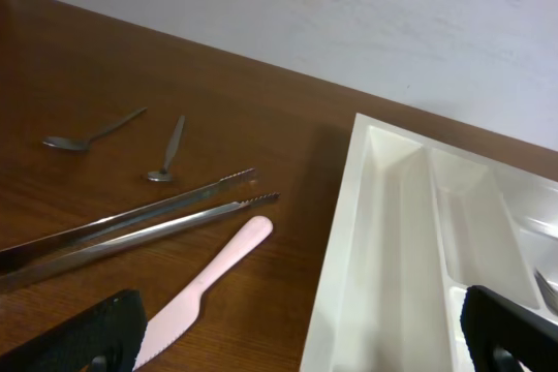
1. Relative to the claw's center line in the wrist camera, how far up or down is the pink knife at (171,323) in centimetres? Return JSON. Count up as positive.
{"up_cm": -10.7}
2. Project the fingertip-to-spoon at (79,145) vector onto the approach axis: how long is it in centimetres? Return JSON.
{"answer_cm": 23.9}
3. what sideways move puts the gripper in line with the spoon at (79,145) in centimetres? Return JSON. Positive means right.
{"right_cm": -22.3}
